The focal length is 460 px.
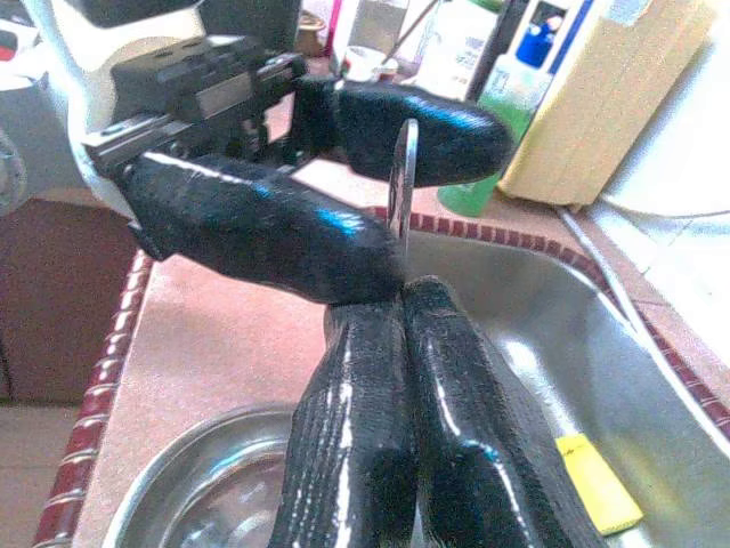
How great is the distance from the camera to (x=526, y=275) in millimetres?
559

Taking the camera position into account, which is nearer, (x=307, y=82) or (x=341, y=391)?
(x=341, y=391)

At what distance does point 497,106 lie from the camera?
482 mm

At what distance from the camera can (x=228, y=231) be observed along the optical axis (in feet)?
0.31

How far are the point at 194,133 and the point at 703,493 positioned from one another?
487 millimetres

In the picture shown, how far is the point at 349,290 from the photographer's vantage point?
0.09 m

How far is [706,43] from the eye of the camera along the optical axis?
0.50 m

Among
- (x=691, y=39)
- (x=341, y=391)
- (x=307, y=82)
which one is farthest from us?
(x=691, y=39)

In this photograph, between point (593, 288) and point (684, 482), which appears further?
point (593, 288)

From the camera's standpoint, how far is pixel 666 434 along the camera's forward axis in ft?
1.41

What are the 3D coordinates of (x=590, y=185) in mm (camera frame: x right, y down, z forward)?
(290, -104, 583)

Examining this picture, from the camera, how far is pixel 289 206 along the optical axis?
89mm

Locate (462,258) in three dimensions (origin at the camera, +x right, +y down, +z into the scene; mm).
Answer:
(116, -10, 535)

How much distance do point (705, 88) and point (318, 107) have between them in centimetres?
58.1

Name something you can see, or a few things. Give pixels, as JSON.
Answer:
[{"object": "thin metal utensil", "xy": [403, 180]}]

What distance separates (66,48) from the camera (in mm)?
124

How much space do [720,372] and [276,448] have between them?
44.9cm

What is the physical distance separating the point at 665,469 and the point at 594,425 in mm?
83
